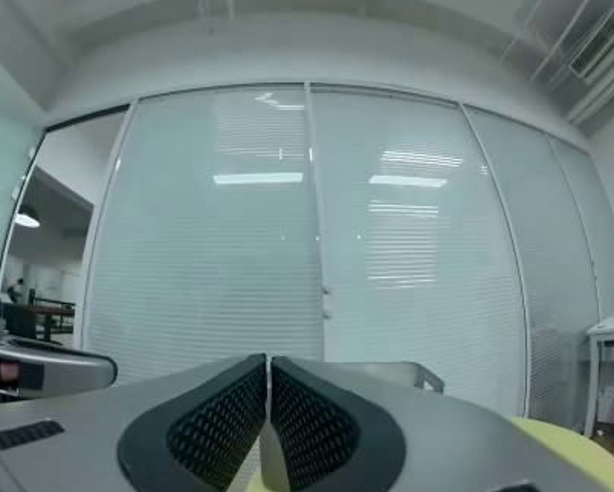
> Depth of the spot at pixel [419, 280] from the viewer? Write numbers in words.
nine hundred ninety-four millimetres
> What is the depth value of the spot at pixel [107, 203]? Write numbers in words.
eight hundred ninety-six millimetres
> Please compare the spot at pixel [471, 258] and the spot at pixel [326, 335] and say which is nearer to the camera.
the spot at pixel [326, 335]
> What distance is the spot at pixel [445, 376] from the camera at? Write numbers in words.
eight hundred ninety-one millimetres
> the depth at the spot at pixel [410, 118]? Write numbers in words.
one thousand two hundred seventy-seven millimetres
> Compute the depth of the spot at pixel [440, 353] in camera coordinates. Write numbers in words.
nine hundred seventeen millimetres
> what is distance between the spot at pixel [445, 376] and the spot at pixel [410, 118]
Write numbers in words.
one thousand three hundred eighty-six millimetres
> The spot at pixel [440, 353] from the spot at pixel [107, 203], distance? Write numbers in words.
one thousand seven hundred twenty-seven millimetres
